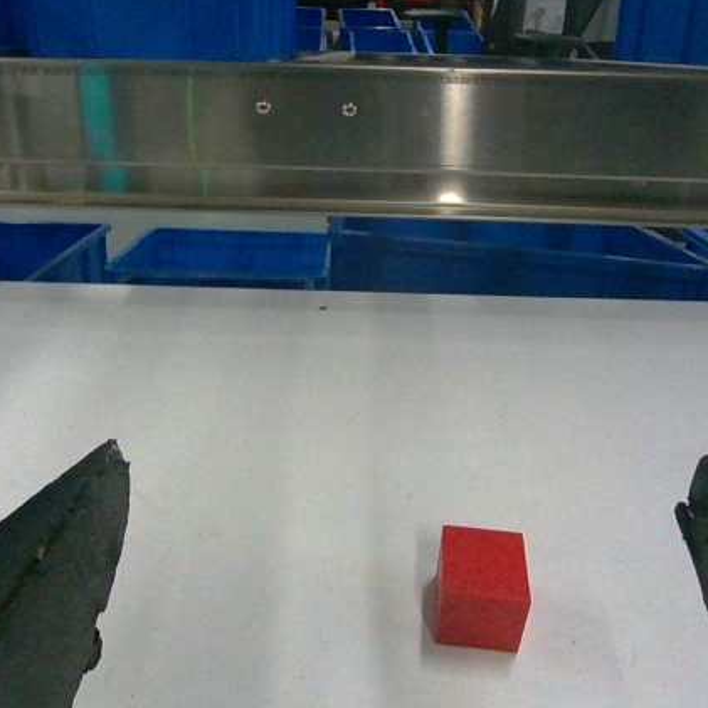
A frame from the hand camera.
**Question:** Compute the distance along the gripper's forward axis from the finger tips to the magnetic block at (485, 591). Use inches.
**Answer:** Roughly 4.0 inches ahead of the tips.

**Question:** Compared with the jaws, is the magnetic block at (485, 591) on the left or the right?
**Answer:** It's right for the magnetic block at (485, 591).

